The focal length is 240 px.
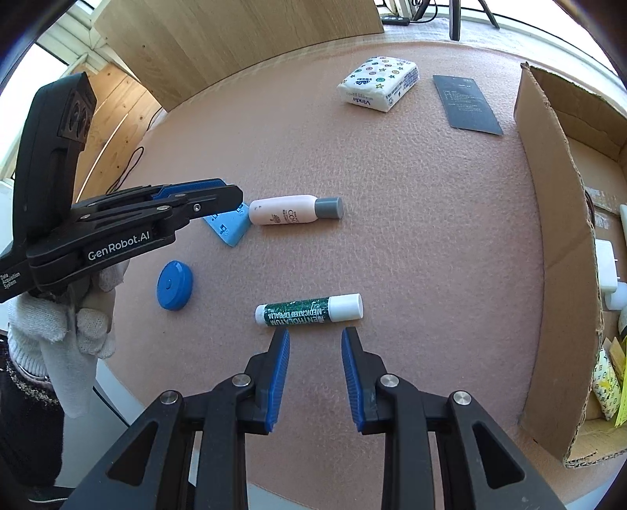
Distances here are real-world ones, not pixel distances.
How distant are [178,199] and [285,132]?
16.0 cm

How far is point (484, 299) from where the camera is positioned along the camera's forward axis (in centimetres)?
12.1

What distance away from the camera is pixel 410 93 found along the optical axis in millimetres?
180

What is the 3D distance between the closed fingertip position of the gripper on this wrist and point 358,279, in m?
0.050

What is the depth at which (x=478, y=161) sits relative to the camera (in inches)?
5.55

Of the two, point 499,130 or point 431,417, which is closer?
point 431,417

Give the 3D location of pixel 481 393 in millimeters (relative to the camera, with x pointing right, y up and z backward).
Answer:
(100, -73, -106)

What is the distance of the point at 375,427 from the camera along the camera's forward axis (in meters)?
0.065

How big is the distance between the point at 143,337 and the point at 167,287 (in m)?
0.090

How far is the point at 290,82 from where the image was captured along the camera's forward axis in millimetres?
258

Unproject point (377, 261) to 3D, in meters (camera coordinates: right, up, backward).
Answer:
(0.041, 0.007, -0.154)

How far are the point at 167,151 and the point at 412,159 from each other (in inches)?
16.40

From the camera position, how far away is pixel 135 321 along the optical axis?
24.6 centimetres

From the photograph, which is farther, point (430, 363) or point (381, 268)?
point (381, 268)

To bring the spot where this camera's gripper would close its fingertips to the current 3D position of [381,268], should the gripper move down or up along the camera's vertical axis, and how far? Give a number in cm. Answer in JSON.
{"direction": "up", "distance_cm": 3.9}

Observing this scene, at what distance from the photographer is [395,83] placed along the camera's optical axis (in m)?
0.161

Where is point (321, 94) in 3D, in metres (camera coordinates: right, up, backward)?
(0.008, 0.204, -0.224)

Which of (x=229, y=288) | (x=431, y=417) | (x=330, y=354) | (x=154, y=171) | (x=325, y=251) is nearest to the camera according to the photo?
(x=431, y=417)

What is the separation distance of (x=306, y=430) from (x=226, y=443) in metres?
0.111

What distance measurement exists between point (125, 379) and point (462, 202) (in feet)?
1.393

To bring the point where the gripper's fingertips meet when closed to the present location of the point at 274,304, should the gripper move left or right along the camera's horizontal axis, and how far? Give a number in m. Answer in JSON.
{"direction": "left", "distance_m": 0.029}

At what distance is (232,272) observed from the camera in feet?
0.649

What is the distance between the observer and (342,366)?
144 millimetres

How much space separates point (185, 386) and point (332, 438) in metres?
0.147

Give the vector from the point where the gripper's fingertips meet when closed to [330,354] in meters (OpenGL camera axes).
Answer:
(0.009, -0.016, -0.020)

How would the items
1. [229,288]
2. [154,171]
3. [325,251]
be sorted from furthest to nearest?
[154,171], [229,288], [325,251]

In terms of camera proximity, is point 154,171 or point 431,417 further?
point 154,171
